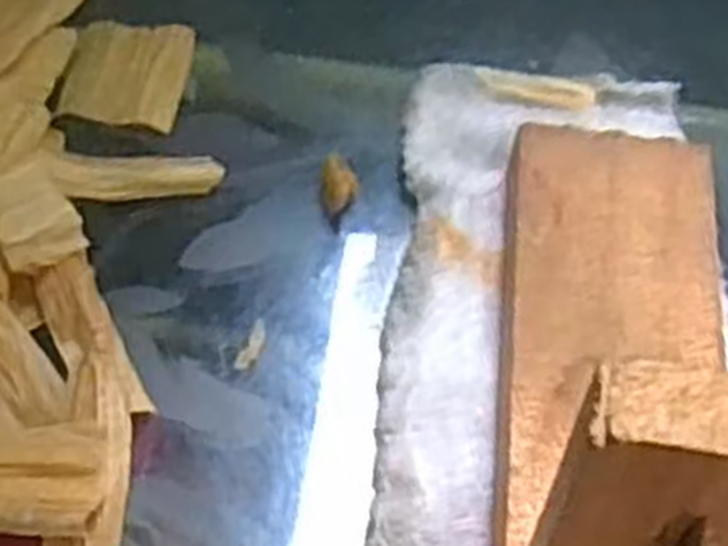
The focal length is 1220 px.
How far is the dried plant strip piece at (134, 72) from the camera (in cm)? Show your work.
Edges: (62, 79), (190, 78)
True size ~ 4.5 cm
Size in pixels = sqrt((190 - 62)**2 + (79 - 78)**2) = 128 px
Depth = focal length * true size / size in pixels = 1220 * 4.5 / 128 = 42.9 cm
